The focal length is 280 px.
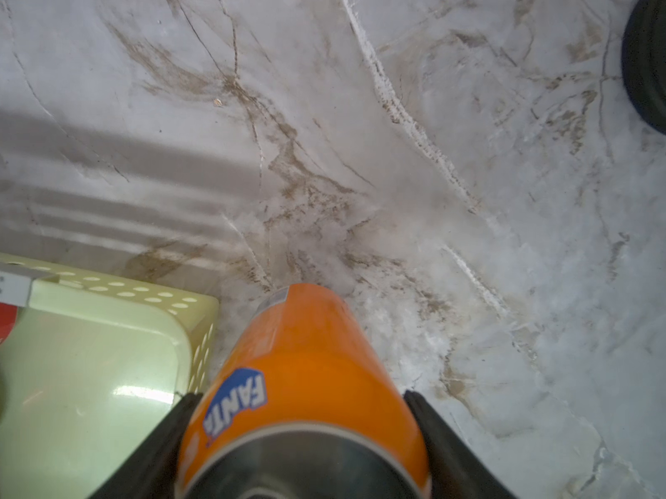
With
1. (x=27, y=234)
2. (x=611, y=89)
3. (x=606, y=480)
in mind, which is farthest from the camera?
(x=606, y=480)

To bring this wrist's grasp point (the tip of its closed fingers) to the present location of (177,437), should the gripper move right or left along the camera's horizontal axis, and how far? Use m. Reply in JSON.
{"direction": "left", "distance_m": 0.033}

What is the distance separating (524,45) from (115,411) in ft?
1.21

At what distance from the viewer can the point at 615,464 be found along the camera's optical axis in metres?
0.25

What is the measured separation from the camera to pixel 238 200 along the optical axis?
0.19 meters

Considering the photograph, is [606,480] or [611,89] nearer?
[611,89]

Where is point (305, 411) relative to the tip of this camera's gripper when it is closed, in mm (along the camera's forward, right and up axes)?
(-37, 4, 19)

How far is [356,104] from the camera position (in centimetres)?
19.4

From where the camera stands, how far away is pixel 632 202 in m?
0.23

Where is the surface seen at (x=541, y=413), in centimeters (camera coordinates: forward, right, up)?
(23.3, 15.8, -11.7)

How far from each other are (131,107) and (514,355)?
1.039 feet

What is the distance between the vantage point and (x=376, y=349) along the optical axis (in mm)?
209

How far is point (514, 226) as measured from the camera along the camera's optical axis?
0.718 ft

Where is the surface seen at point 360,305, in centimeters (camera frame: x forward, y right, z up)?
(20.4, 1.9, -3.7)

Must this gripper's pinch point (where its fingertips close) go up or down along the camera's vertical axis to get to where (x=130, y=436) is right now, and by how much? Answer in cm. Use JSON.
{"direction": "down", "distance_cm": 7.1}

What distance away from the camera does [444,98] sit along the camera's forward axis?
0.20 m

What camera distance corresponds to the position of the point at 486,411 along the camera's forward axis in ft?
0.74

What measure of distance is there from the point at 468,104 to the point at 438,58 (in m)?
0.04

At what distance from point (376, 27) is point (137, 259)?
218 millimetres

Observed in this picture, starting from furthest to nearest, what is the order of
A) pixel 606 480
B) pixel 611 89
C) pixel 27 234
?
pixel 606 480 > pixel 611 89 > pixel 27 234

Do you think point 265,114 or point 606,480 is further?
point 606,480

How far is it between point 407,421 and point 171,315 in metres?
0.09

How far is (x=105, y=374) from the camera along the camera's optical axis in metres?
0.18

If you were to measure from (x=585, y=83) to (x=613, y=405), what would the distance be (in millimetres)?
227

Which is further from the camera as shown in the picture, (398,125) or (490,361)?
(490,361)

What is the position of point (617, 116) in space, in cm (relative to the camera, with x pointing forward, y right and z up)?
(22.5, 20.4, 9.0)

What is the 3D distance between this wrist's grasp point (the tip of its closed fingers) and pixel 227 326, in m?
0.12
